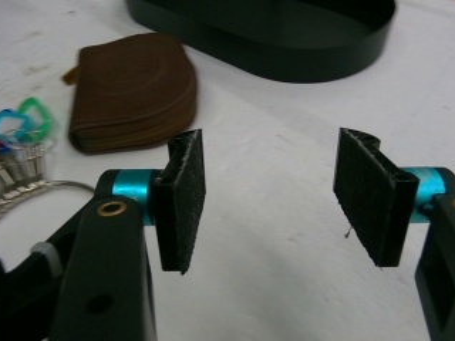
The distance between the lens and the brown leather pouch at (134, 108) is 191mm.
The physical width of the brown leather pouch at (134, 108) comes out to 79mm.
